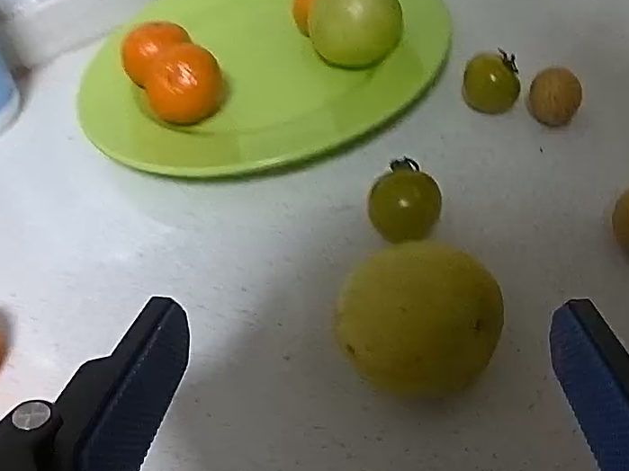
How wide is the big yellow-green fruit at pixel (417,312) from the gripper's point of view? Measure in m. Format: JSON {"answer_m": 0.049}
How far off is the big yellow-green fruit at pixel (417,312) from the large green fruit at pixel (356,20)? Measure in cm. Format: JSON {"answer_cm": 17.1}
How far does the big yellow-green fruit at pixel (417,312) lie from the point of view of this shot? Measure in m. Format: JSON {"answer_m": 0.147}
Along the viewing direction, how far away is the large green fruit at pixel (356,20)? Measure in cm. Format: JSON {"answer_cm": 27.5}
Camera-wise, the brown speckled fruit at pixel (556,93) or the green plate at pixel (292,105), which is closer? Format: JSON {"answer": "brown speckled fruit"}
